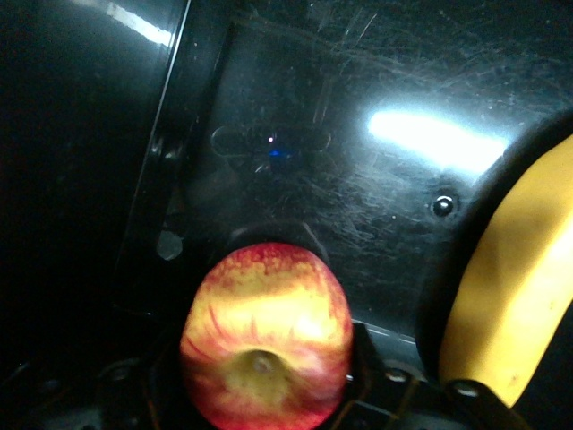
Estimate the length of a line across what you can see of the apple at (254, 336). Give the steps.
Actual size ≈ 6.3 cm
Edge pixels: (182, 336), (352, 336)
Size in the image = 352 - 182 = 170 px
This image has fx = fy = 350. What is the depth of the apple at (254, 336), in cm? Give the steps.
Distance = focal length × actual size / size in the image = 350 × 6.3 / 170 = 13.0 cm
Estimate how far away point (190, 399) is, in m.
0.132
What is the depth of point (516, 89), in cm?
16.6
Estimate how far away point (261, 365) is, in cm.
12.7
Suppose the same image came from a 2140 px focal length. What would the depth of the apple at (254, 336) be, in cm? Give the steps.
Distance = focal length × actual size / size in the image = 2140 × 6.3 / 170 = 79.3 cm
